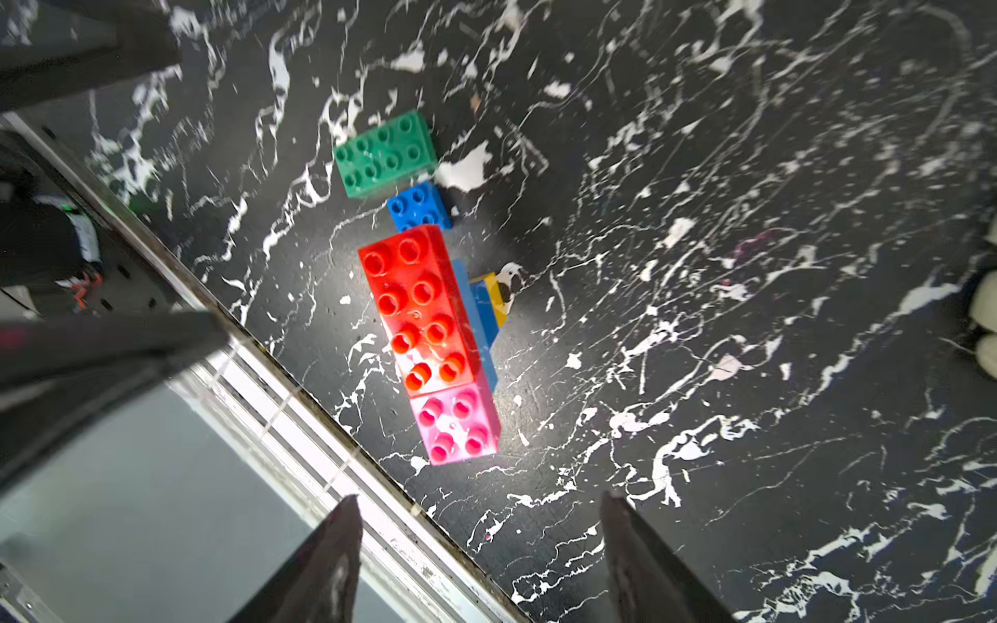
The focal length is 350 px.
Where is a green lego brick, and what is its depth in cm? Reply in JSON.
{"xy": [389, 154], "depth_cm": 22.6}
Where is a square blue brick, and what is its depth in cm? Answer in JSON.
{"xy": [417, 206], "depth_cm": 23.4}
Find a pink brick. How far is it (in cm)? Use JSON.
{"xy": [455, 414], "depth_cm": 14.9}
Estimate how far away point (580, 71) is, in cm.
21.7
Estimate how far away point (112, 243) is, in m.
0.297
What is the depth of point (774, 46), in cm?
19.7
